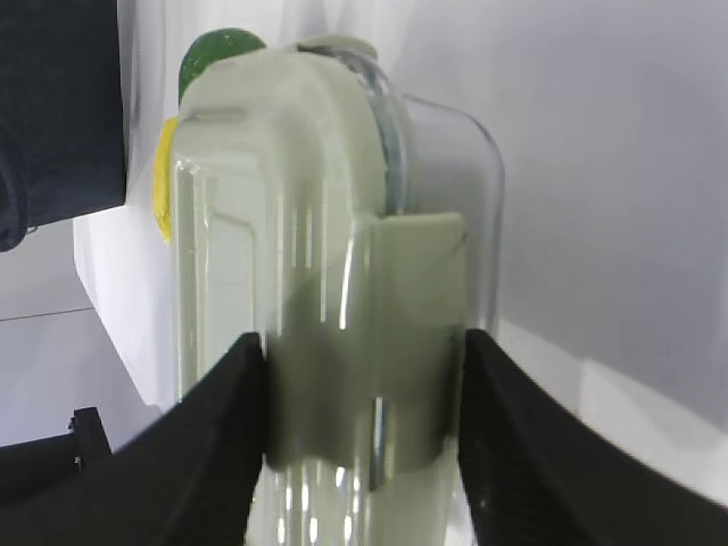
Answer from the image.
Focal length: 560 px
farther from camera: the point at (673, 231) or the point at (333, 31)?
point at (333, 31)
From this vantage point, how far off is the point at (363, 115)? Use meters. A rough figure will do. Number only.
0.10
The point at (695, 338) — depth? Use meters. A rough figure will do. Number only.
0.11
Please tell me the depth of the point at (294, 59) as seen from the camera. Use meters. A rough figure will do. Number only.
0.11
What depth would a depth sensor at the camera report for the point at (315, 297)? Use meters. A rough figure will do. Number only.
0.10
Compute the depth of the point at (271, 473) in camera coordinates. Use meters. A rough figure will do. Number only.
0.11
